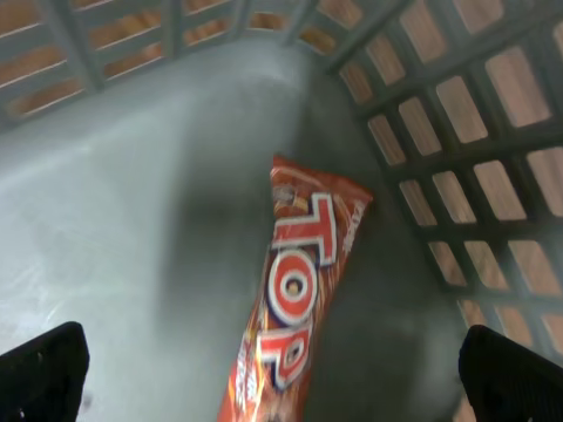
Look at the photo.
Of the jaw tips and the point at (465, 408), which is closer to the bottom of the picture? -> The point at (465, 408) is closer to the bottom edge than the jaw tips.
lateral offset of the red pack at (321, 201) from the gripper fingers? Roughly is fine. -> About 2 centimetres right.
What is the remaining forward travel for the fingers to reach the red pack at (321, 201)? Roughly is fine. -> 10 centimetres ahead.
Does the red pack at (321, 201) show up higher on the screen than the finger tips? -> Yes.
